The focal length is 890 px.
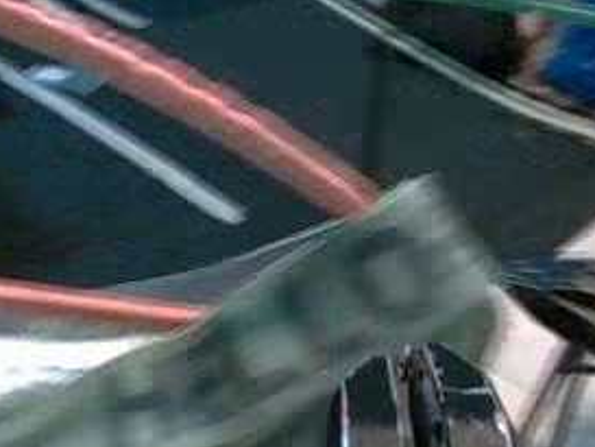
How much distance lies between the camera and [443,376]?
0.300 ft

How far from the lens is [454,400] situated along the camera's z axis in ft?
0.285

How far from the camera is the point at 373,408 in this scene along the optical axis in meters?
0.087

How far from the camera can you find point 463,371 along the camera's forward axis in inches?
3.65

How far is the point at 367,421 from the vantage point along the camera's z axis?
0.085 metres
